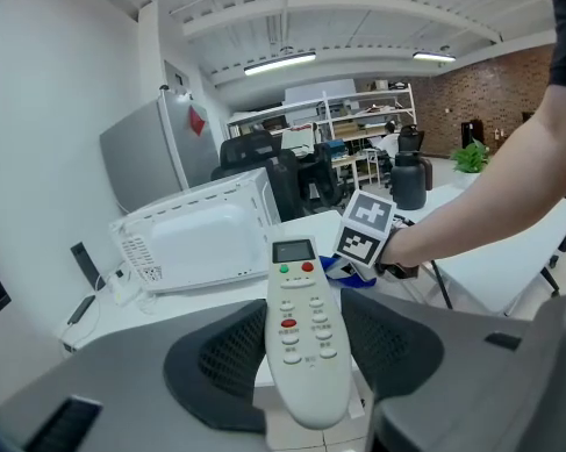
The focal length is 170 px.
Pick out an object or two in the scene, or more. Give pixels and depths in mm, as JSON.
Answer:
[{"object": "white remote control", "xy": [301, 329], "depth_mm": 86}]

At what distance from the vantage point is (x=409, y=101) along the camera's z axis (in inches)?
102.97

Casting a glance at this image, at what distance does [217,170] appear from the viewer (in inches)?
37.91

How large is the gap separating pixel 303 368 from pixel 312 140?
4.845 ft

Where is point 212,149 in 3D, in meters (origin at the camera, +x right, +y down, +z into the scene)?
(-0.489, -0.507, 1.088)

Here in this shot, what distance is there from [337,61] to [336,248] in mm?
4142

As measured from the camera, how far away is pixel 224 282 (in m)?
0.457

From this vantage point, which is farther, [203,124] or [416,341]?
[203,124]

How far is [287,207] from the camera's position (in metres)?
1.047

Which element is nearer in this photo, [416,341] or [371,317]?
[416,341]

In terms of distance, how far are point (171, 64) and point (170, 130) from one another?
3.846 feet

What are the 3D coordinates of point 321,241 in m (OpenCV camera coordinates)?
(0.122, 0.050, 0.555)

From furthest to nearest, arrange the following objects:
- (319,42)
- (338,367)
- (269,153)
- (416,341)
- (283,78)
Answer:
(283,78)
(319,42)
(269,153)
(338,367)
(416,341)

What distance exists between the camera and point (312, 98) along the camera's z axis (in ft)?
10.499

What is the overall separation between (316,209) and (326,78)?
10.342ft

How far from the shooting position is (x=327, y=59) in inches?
96.82

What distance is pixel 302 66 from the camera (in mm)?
2642

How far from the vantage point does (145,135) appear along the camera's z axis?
70.4 centimetres
